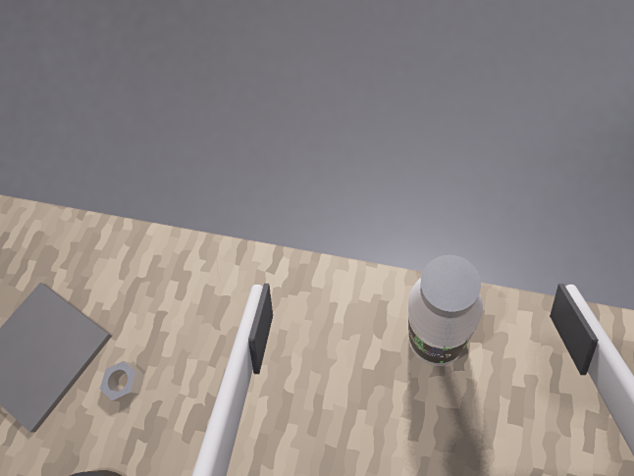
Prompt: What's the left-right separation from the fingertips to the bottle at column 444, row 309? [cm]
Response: Right: 2.8 cm.

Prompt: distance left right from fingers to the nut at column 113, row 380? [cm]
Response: Left: 20.7 cm.

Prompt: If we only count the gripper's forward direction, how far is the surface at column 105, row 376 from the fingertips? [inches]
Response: 5.9 in.

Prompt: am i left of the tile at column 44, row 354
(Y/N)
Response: N.

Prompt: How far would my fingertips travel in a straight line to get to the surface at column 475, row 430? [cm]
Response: 24.5 cm.

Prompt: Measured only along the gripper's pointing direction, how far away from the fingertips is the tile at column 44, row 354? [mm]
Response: 174 mm.

